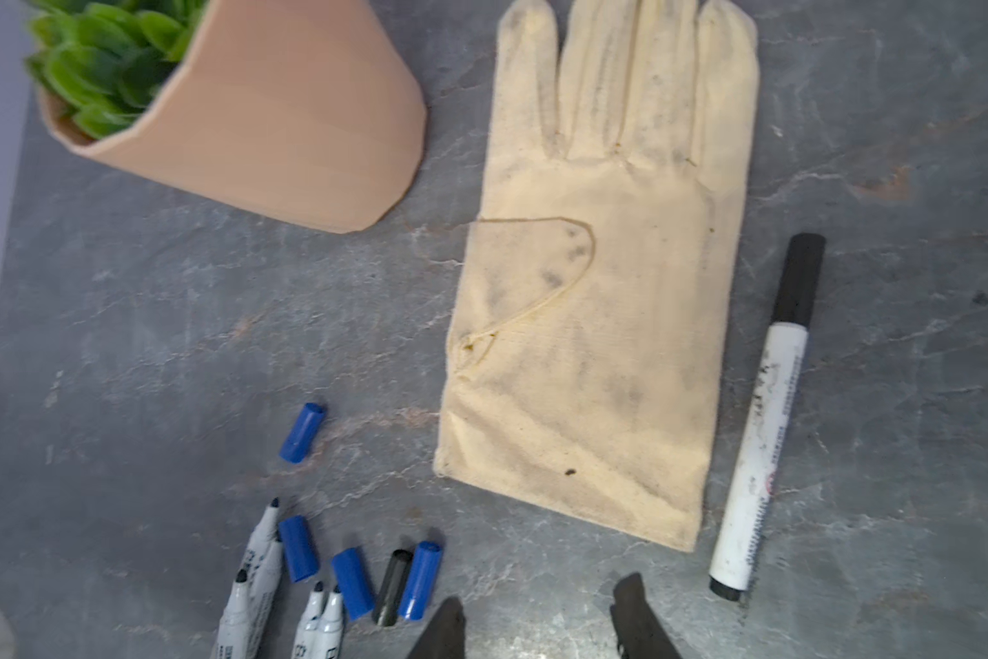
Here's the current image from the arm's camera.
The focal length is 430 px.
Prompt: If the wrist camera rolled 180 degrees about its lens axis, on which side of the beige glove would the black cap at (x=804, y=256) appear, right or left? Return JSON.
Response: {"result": "left"}

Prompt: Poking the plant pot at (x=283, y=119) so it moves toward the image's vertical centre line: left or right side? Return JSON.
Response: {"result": "left"}

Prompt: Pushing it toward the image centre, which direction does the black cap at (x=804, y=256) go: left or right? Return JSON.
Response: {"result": "left"}

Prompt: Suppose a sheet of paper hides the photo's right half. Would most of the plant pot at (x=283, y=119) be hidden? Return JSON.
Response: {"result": "no"}

